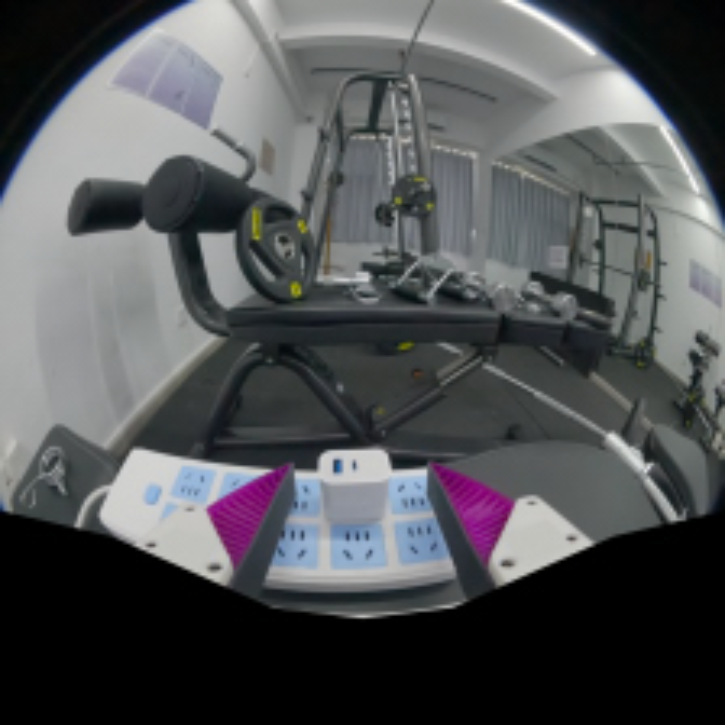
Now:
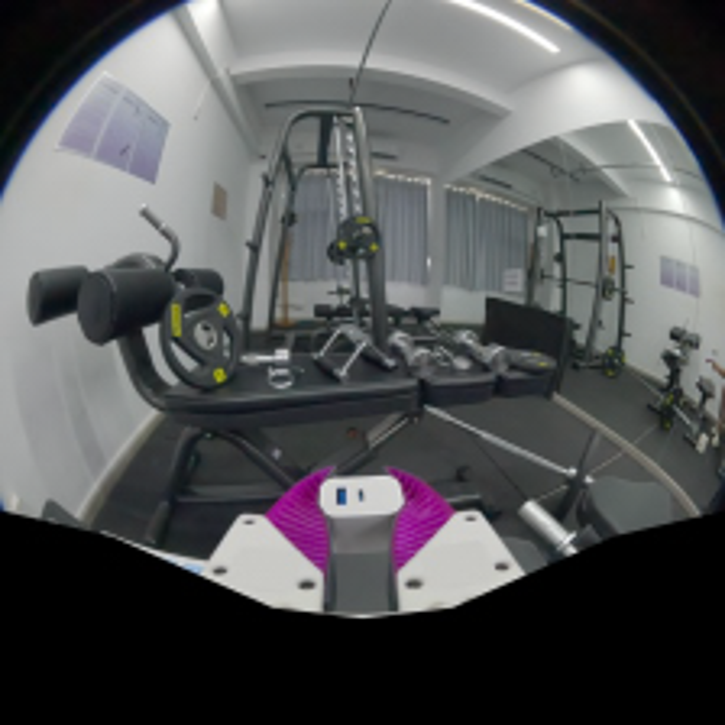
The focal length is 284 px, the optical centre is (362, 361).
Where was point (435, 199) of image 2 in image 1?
[481, 173]
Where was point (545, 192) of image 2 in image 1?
[587, 179]
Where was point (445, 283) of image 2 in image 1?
[487, 256]
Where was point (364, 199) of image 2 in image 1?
[419, 159]
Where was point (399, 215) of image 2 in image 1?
[445, 185]
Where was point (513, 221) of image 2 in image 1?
[555, 204]
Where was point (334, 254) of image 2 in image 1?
[384, 213]
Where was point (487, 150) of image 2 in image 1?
[534, 131]
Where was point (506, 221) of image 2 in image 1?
[549, 202]
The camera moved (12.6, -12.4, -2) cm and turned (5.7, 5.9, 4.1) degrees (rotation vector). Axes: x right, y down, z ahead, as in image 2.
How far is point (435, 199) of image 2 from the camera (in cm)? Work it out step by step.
Same point in image 1: (481, 173)
Lens distortion: too large to triangulate
Depth ≈ 391.6 cm
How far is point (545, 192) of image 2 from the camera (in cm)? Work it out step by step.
Same point in image 1: (587, 179)
Lens distortion: too large to triangulate
Depth ≈ 373.2 cm
